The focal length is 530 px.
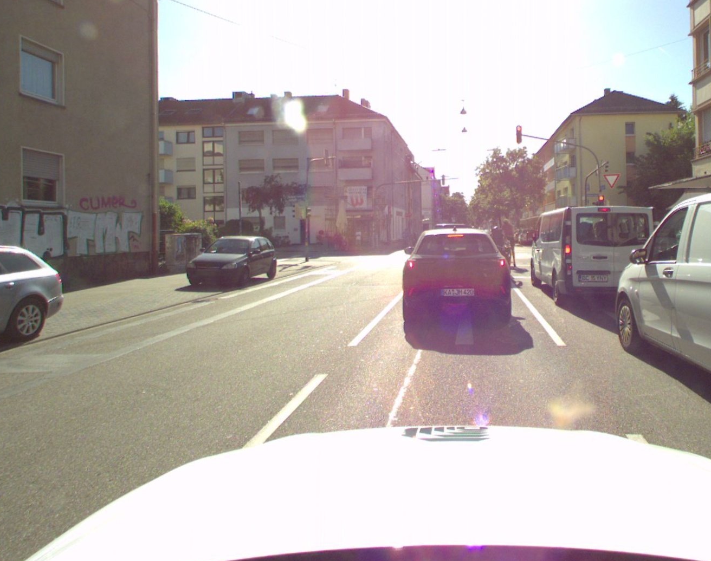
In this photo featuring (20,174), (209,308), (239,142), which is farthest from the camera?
(239,142)

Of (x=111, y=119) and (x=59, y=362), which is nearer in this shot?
(x=59, y=362)

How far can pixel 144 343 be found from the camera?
27.1ft

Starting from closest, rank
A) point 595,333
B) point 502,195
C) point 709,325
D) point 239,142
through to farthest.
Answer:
point 709,325, point 595,333, point 239,142, point 502,195

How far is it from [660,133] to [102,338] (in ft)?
165

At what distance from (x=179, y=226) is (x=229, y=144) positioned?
32082 millimetres

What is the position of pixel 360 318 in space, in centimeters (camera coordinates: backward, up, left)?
(-932, -61, -16)

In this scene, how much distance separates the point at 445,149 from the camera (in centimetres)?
4885

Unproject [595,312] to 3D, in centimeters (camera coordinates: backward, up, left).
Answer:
(-890, -58, -430)

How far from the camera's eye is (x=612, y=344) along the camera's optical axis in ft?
21.6

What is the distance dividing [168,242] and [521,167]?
140ft

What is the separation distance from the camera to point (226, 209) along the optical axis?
5407 cm

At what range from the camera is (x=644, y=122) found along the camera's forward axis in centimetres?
4451

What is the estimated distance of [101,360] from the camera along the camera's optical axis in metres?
7.18

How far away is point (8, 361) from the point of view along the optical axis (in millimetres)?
7605

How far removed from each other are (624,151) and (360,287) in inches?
1634

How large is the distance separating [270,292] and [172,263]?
7.70 metres

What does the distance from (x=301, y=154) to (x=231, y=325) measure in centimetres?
4467

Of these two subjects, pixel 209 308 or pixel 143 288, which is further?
pixel 143 288

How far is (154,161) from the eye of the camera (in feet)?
63.9

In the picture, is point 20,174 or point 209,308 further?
point 20,174

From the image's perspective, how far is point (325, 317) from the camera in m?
9.69

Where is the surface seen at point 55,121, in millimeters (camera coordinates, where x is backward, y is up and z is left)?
(-15231, 4306, 7895)
